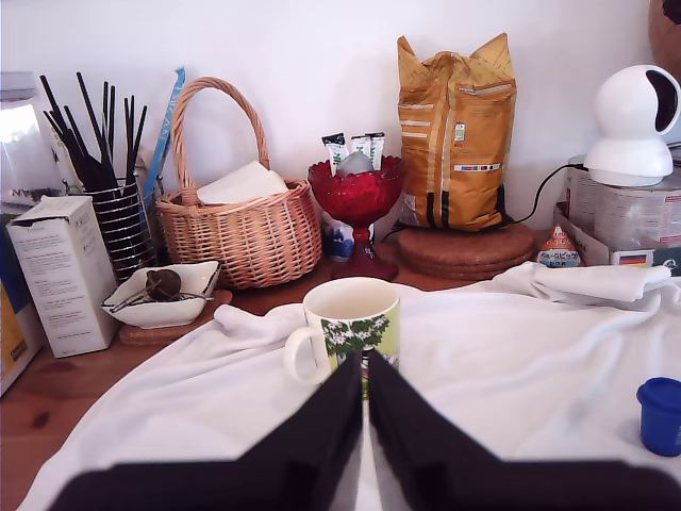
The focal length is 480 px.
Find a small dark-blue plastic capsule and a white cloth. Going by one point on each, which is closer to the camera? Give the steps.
Small dark-blue plastic capsule: at (661, 415), depth: about 31.6 cm
White cloth: at (511, 351), depth: about 46.1 cm
Depths: 31.6 < 46.1
Closer: small dark-blue plastic capsule
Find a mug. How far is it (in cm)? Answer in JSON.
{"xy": [346, 328], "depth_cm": 35.2}
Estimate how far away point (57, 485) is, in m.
0.34
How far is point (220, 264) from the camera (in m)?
0.66
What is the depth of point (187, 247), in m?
0.67
